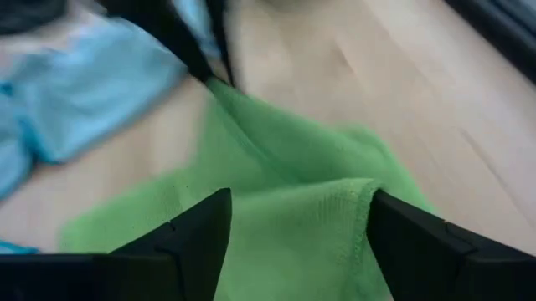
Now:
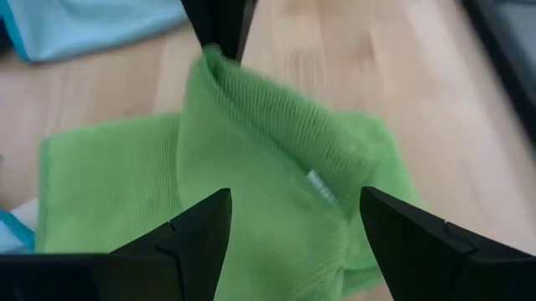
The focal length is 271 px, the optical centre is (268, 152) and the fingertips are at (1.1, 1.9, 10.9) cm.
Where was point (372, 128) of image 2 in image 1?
[359, 135]
